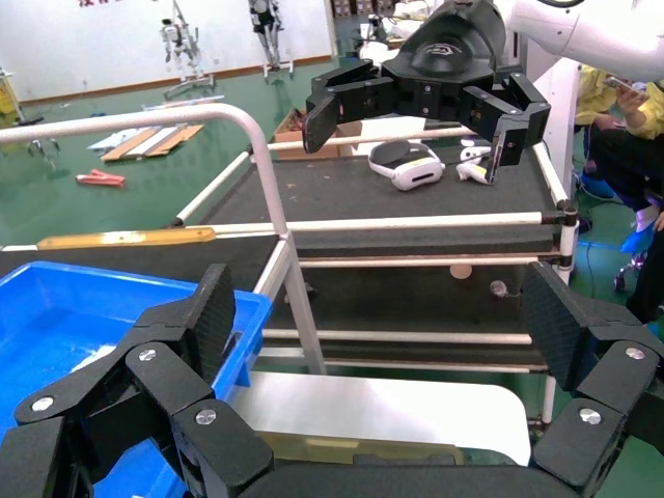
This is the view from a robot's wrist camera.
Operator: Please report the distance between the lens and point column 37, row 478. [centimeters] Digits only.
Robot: 7.5
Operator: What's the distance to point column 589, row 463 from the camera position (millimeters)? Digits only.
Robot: 71
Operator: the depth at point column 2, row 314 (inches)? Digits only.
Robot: 23.2
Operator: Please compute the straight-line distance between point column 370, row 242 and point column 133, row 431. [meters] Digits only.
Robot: 1.198
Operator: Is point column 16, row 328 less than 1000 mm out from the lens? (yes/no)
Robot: yes
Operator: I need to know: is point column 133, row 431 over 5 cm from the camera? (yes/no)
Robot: yes
